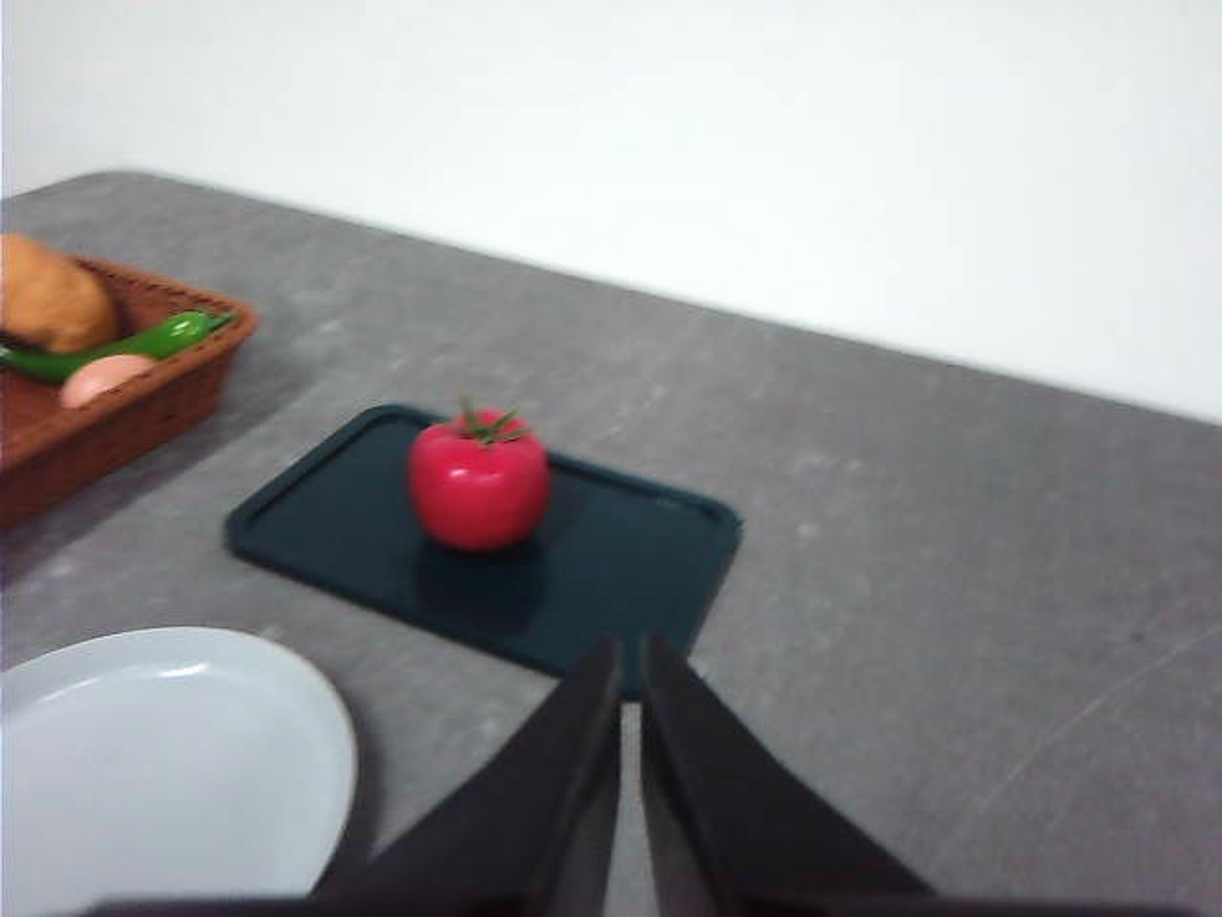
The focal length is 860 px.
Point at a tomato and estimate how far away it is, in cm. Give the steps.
Location: (480, 480)
Opposite edges: (478, 409), (478, 551)
Size in pixels = 551 - 409 = 142 px
Real size ≈ 8.0 cm
Depth = focal length * real size / size in pixels = 860 * 8.0 / 142 = 48.5 cm
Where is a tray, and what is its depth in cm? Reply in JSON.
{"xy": [611, 554], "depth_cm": 49.4}
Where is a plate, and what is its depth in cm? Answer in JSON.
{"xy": [155, 767], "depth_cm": 36.0}
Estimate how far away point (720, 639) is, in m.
0.453
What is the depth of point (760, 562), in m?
0.505
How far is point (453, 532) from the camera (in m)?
0.454
